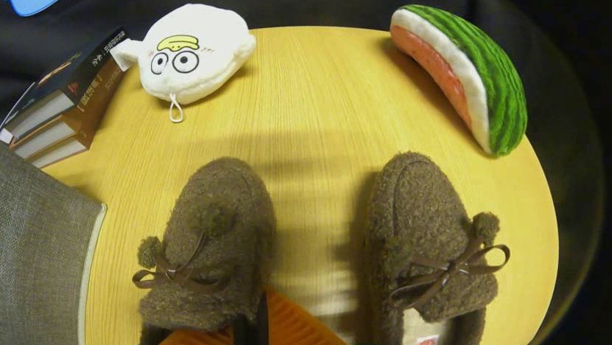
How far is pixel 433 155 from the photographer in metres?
0.239

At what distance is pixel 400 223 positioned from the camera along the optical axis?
0.138 m

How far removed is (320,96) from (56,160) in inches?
16.22

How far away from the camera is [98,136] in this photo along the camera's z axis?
261mm

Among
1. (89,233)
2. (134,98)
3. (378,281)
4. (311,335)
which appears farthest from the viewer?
(134,98)

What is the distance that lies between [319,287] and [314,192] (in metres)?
0.092

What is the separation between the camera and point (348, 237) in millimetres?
189

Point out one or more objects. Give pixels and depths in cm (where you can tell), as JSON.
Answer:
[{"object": "white plush toy", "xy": [196, 52], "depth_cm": 22.0}, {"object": "round wooden table", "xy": [321, 104], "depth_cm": 27.8}, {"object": "grey fabric storage box", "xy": [19, 259]}, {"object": "watermelon-slice plush", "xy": [469, 74]}]

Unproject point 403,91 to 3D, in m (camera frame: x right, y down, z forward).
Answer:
(0.139, -0.128, 0.299)

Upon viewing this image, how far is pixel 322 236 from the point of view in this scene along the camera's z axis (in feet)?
0.623

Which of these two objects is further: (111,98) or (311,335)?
(111,98)

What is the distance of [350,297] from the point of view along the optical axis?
16.1 cm

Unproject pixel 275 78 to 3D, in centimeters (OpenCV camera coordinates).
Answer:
(-3.5, -14.9, 31.0)

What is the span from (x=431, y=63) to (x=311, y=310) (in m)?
0.341

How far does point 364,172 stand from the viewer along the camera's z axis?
0.225 metres

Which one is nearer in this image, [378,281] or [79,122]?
[378,281]

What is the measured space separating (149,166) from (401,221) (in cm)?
25.1

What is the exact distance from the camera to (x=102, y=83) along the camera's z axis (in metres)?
0.263
